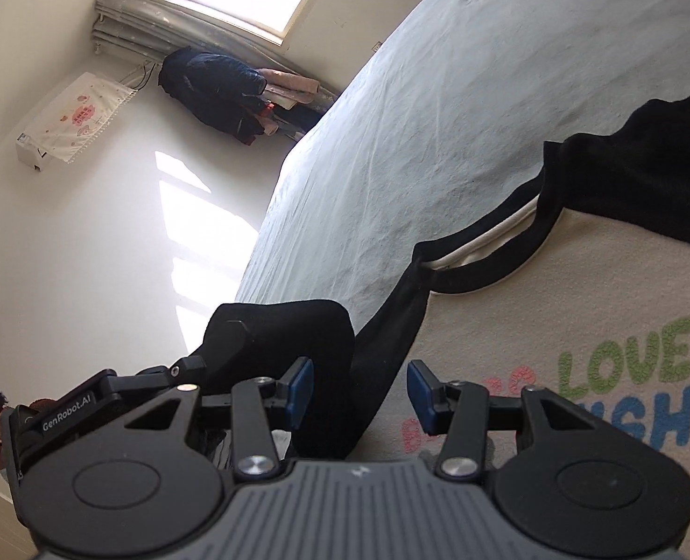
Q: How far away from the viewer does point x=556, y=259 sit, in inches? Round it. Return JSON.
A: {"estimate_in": 7}
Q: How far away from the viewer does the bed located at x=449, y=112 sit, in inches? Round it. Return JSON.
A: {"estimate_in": 16}
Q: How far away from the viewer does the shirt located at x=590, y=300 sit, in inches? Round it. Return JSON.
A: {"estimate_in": 6}
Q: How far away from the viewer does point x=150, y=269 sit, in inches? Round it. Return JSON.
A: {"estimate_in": 72}
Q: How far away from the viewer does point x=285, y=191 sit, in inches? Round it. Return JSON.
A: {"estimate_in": 57}
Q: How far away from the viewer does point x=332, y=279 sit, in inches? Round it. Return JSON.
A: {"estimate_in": 21}
